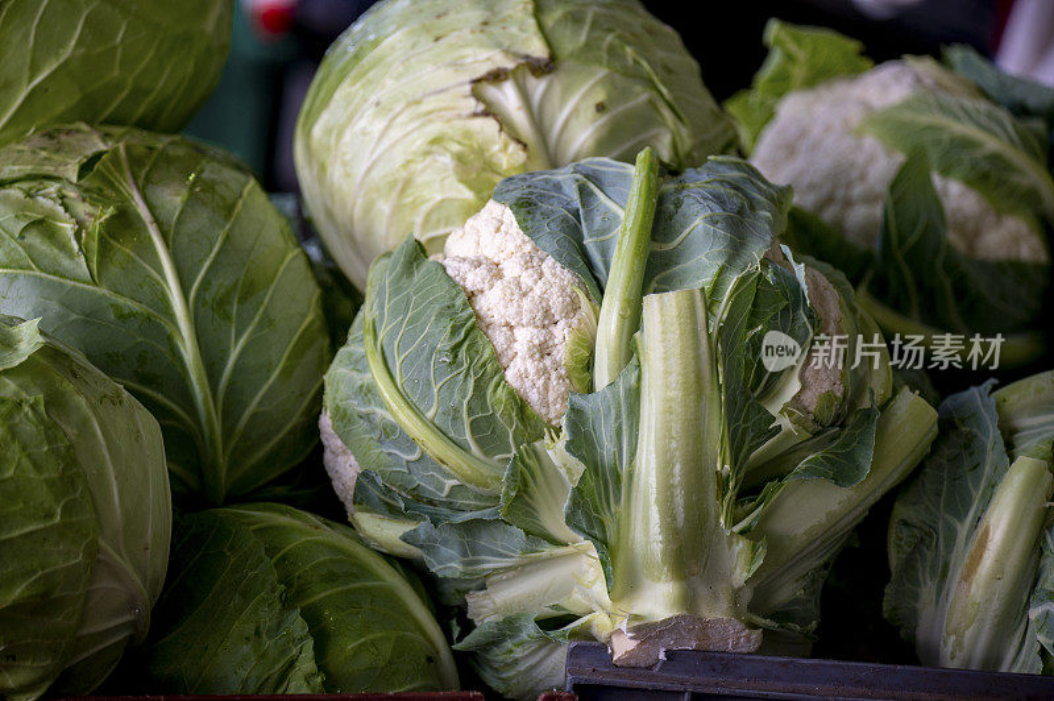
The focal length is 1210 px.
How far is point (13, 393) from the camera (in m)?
0.355
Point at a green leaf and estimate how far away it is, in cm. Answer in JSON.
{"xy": [681, 225], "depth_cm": 40.4}
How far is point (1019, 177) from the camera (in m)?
0.578
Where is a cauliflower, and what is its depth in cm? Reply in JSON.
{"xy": [519, 303], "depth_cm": 40.2}
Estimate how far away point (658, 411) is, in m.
0.364
